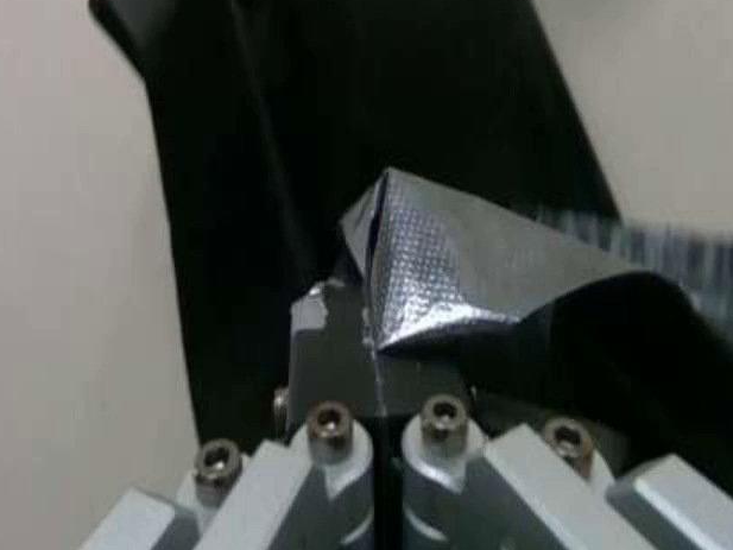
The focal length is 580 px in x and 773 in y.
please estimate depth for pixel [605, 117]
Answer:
38.4 cm
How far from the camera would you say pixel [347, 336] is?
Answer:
11.9 cm
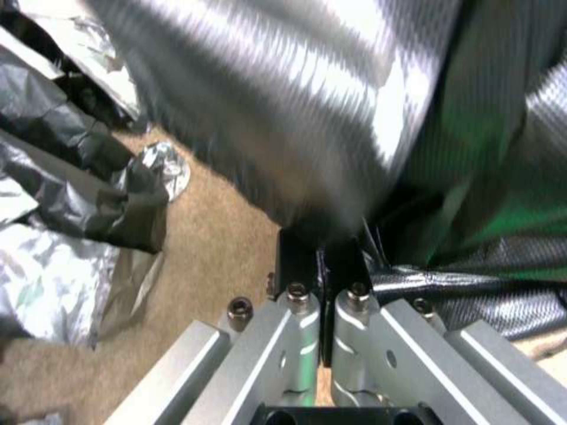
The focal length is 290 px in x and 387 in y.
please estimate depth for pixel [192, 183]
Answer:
37.3 cm
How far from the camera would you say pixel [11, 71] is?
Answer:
26.8 cm
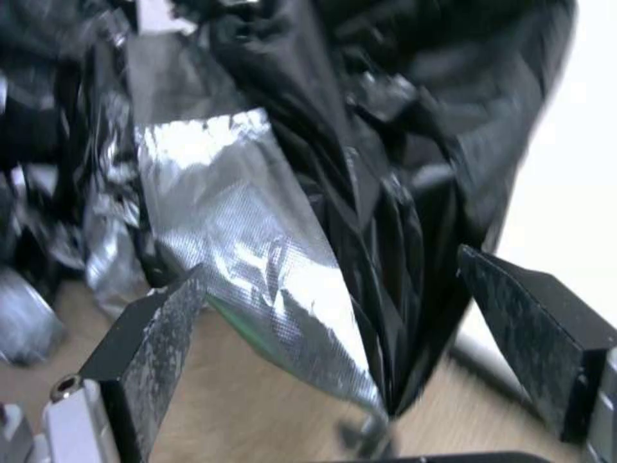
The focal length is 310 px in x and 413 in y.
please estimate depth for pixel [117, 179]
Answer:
47.6 cm
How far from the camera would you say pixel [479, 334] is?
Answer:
55.5 cm
